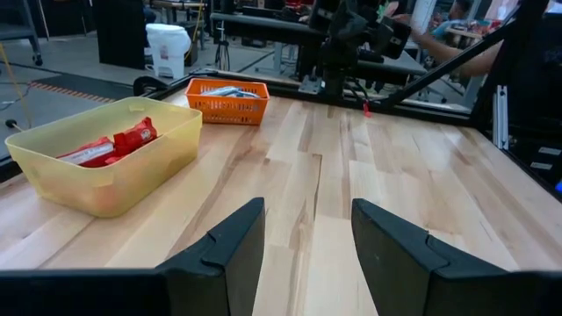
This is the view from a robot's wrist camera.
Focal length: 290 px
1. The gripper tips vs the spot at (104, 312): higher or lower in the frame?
higher
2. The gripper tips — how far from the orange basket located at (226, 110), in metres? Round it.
0.44
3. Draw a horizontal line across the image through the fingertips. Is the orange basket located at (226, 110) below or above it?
above
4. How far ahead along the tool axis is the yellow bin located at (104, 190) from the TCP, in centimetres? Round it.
15
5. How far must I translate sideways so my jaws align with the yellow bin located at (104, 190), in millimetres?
183 to the left
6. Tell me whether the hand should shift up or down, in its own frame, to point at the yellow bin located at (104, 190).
down
